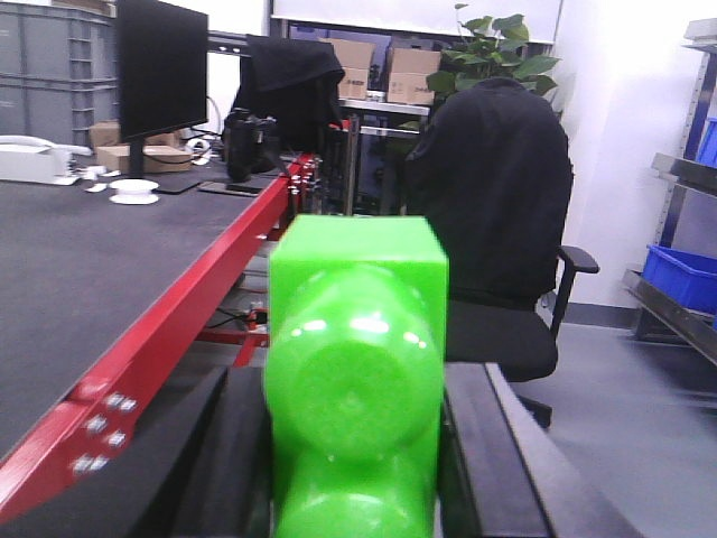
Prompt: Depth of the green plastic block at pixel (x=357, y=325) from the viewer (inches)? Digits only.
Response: 3.2

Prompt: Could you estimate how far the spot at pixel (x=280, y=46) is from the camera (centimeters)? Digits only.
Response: 205.2

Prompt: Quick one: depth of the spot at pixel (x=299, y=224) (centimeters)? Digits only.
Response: 11.4

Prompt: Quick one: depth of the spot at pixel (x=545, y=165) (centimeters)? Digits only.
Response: 190.9

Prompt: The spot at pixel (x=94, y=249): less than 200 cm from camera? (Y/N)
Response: Y.

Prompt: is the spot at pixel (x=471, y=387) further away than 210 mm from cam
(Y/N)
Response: N.

